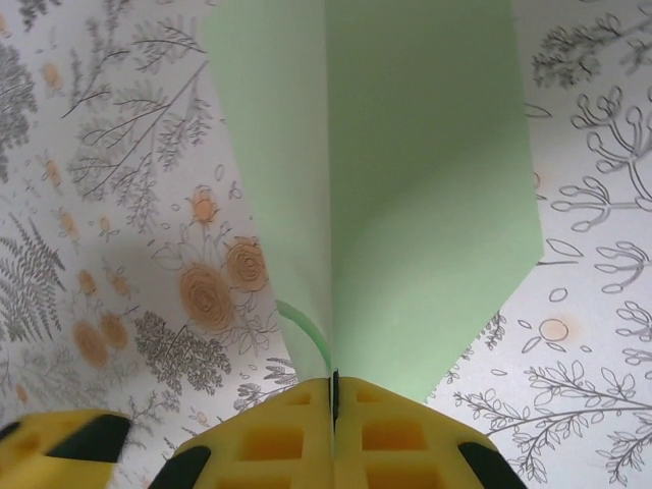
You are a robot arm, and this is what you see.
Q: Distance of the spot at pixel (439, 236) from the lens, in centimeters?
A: About 15.0 cm.
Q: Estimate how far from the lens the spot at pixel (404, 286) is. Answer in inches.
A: 6.3 in or so.
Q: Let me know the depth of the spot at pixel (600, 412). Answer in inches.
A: About 5.6 in from the camera.
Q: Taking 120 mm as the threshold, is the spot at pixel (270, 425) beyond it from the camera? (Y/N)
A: N
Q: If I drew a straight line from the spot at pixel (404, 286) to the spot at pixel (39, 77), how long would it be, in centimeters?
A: About 25.4 cm.
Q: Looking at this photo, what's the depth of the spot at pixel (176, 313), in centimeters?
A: About 24.3 cm from the camera.
